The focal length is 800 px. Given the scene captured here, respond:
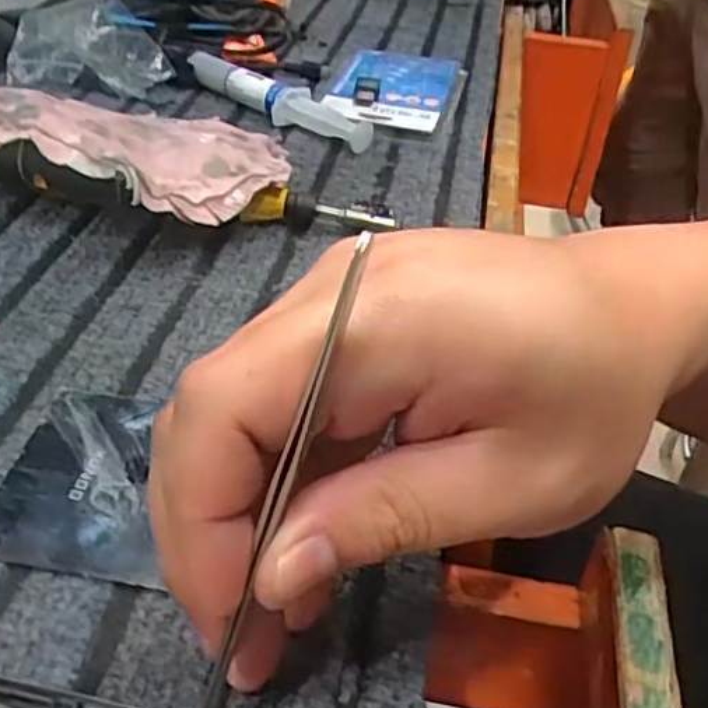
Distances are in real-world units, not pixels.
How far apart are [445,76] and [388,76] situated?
0.046 m

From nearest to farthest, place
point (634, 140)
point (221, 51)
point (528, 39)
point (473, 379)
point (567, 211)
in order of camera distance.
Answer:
point (473, 379) < point (221, 51) < point (528, 39) < point (567, 211) < point (634, 140)

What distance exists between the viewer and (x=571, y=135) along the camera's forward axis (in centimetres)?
88.4

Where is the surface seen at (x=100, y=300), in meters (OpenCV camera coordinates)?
(-0.113, -0.024, 0.356)

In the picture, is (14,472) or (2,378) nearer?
(14,472)

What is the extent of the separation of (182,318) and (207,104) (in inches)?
9.73

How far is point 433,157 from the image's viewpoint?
489 mm

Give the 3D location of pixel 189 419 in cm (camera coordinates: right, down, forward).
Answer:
(-3.2, 1.3, 15.7)

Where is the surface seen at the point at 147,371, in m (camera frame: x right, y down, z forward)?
(-0.083, 0.007, 0.323)

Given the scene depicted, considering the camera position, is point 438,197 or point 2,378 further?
point 438,197

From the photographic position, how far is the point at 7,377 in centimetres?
31.3

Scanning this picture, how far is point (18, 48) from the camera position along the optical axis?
53.5cm

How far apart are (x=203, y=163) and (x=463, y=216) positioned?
0.149 meters

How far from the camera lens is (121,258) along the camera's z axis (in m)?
0.381

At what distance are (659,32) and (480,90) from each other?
43.5 cm

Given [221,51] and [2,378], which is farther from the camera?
[221,51]

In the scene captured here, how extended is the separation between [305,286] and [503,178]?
1.096 ft

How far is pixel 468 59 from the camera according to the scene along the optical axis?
0.635m

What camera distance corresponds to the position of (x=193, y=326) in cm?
34.6

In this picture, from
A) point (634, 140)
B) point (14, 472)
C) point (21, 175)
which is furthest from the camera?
point (634, 140)

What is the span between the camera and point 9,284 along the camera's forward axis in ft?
1.181

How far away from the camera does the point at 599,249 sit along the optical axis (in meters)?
0.221

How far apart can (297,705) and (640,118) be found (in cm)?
94.9
